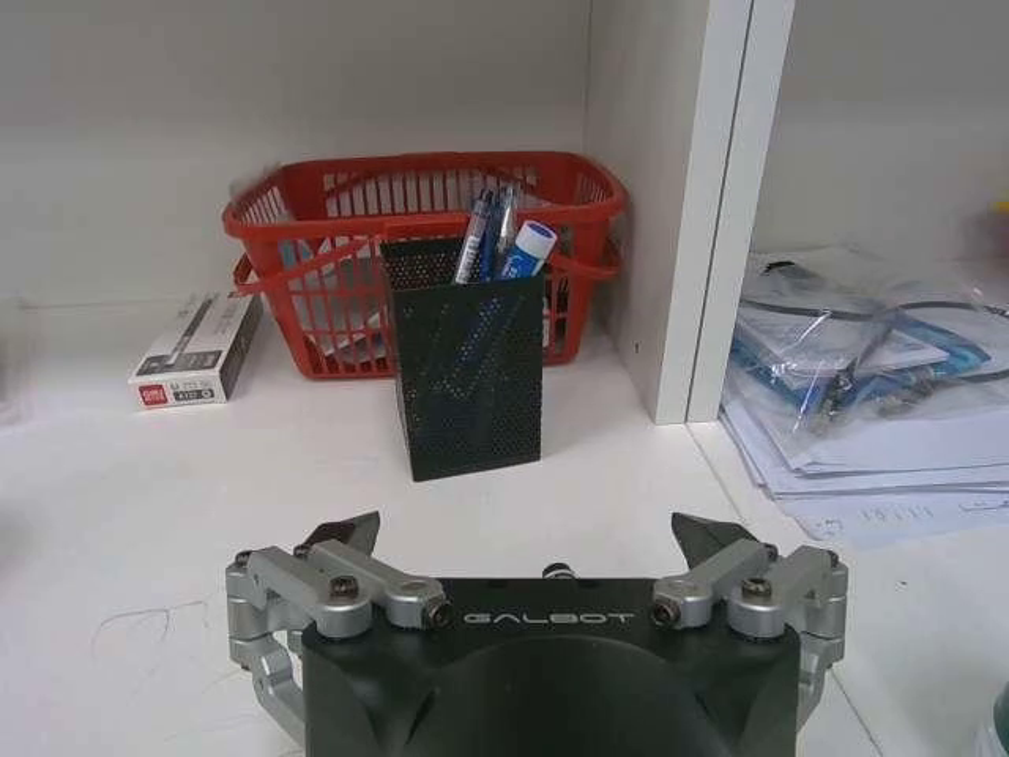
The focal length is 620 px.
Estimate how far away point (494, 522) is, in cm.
30.3
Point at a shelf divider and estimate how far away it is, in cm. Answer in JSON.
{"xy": [710, 205], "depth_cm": 30.2}
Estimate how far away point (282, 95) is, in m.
0.476
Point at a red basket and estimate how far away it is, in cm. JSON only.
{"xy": [426, 224], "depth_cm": 34.2}
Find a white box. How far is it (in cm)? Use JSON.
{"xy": [196, 346], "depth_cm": 42.4}
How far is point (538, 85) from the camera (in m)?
0.487
